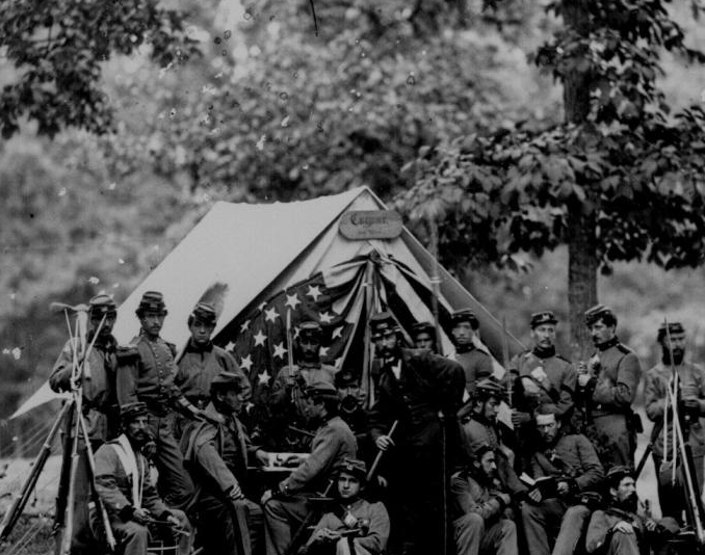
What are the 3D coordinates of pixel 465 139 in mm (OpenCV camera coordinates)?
(874, -1067, 9043)

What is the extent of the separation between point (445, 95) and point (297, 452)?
18.3 feet

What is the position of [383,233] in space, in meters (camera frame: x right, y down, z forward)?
(0.22, -0.32, 8.50)

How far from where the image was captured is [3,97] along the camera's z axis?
7.51 metres

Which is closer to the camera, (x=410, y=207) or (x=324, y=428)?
(x=324, y=428)

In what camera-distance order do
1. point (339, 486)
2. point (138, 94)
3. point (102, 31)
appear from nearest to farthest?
point (339, 486), point (102, 31), point (138, 94)

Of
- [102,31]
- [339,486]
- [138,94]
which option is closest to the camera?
[339,486]

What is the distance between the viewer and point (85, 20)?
7915 mm

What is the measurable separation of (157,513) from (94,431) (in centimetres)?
84

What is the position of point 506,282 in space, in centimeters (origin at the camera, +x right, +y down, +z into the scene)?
(164, 5, 1243)

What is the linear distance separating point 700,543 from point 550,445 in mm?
1144

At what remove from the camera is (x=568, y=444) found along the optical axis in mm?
7165

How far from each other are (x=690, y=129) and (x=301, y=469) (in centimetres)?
412

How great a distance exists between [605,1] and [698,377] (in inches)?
129

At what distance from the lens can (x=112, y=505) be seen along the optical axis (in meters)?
6.26

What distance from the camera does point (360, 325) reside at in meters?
8.20

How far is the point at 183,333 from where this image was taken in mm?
8689

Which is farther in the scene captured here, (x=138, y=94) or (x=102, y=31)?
(x=138, y=94)

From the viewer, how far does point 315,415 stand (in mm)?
7456

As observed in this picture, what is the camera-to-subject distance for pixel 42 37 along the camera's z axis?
787cm

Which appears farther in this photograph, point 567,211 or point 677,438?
point 567,211

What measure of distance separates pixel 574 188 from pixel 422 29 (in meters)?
4.75

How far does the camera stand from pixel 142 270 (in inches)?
441
